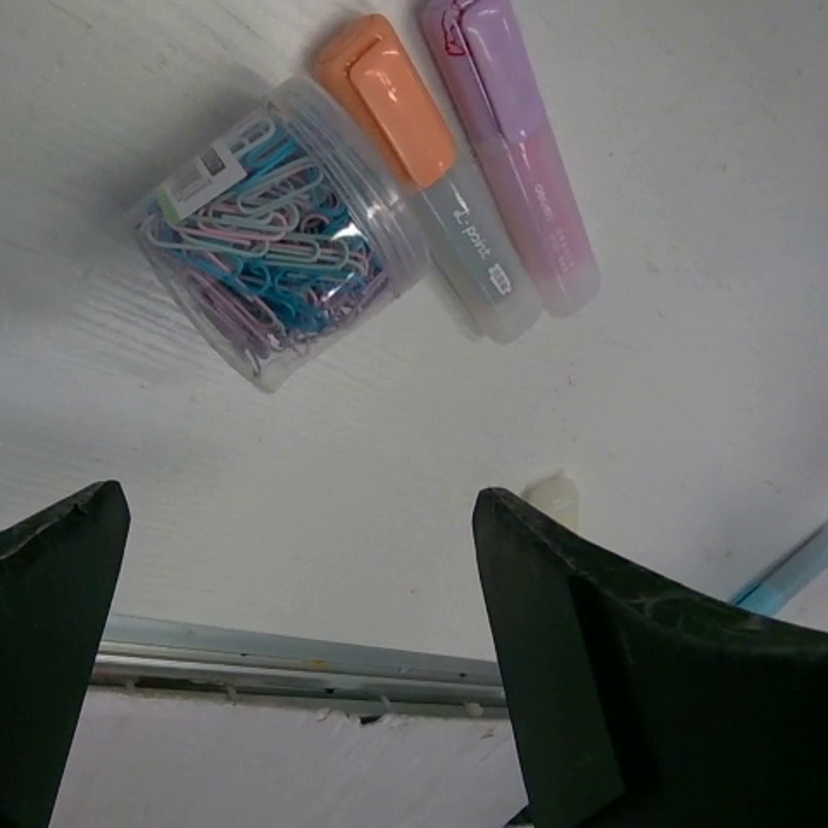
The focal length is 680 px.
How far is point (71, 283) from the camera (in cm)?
18.9
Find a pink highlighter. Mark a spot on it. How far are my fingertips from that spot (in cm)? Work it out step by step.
Where the fingertips would meet: pixel (297, 496), depth ≈ 14.9 cm
Pink highlighter: pixel (475, 38), depth ≈ 17.9 cm
Ahead = object depth − fingertip depth = 17.9 − 14.9 = 3.0 cm
Right of the fingertips ≈ 4.6 cm
Down from the fingertips ≈ -11.8 cm
Straight-line distance = √(ahead² + right² + down²) = √(3.0² + 4.6² + (-11.8)²) = 13.0 cm
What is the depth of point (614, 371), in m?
0.291
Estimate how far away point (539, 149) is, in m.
0.205
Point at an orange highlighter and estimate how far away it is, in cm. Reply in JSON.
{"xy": [363, 68], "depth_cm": 17.2}
